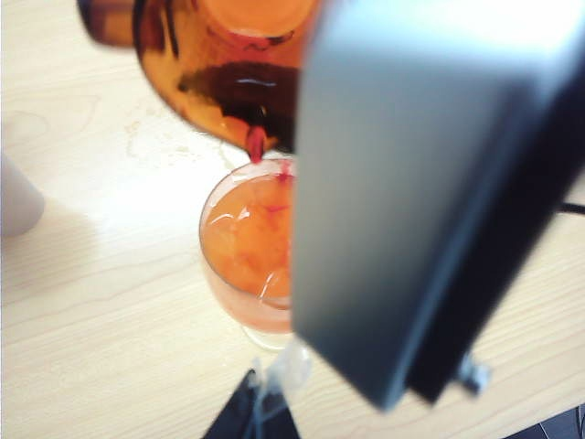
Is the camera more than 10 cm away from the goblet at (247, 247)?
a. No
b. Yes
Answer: b. Yes
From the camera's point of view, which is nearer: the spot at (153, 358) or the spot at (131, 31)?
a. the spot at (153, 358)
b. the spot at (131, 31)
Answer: b. the spot at (131, 31)
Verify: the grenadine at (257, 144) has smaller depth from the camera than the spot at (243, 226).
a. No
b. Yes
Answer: b. Yes
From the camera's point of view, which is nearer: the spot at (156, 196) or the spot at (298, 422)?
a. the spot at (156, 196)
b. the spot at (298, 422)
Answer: b. the spot at (298, 422)
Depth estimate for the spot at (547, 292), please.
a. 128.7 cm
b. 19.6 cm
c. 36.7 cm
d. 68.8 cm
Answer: c. 36.7 cm
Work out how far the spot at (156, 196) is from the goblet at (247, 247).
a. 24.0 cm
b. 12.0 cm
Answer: a. 24.0 cm
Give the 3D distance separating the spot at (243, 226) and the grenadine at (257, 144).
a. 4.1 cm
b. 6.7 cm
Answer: b. 6.7 cm
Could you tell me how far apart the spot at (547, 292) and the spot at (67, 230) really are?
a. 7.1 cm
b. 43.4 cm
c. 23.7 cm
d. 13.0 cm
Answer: b. 43.4 cm
